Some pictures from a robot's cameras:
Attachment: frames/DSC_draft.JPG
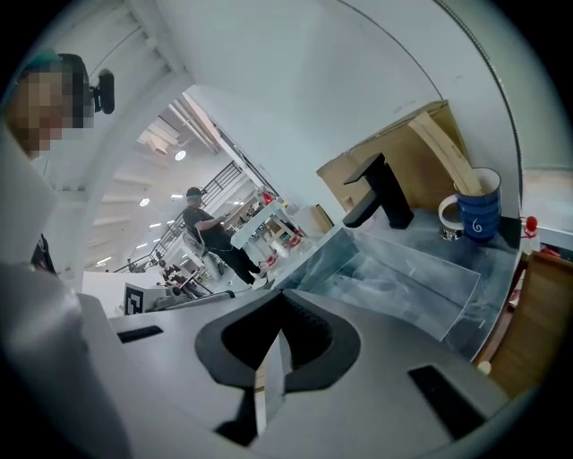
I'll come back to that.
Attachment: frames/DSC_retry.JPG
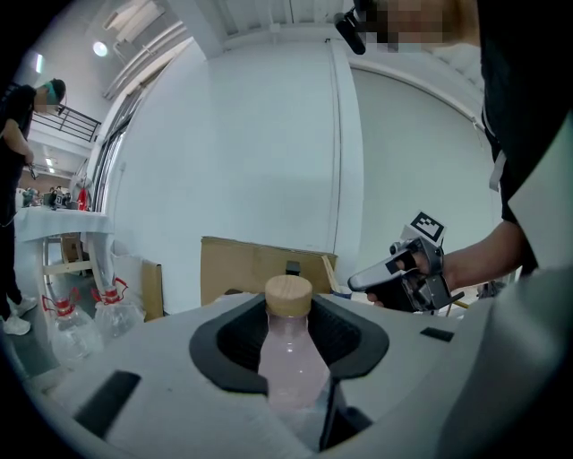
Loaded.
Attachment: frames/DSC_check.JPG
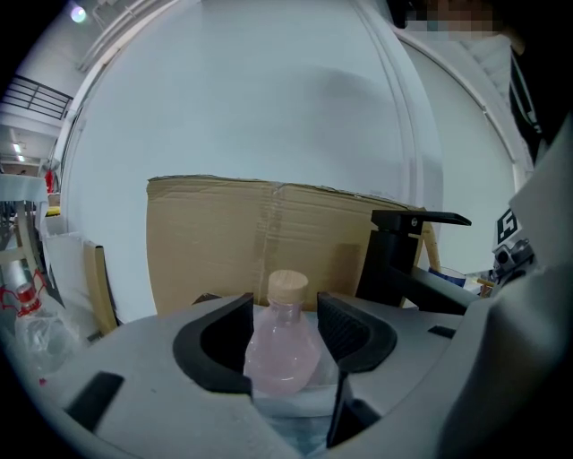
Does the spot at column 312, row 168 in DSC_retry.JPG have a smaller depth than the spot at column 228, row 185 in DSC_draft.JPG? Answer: yes
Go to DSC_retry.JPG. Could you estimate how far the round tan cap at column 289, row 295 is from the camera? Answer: 8 cm
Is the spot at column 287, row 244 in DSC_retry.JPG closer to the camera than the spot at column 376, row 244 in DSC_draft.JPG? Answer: no
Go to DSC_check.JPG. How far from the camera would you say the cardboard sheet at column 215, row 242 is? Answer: 22 cm
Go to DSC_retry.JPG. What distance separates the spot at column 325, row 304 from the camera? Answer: 8 cm
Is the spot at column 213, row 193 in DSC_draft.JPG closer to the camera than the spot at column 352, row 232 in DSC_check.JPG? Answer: no
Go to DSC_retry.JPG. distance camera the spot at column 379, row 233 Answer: 70 cm
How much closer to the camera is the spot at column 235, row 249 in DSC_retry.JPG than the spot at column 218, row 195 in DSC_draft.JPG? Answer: 543 cm
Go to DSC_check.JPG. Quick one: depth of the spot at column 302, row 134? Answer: 23 cm
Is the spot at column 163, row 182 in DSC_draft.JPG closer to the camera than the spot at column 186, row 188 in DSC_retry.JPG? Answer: no
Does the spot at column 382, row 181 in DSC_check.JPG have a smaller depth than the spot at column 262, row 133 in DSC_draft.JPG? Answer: yes
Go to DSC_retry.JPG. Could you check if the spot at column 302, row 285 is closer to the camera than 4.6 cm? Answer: no
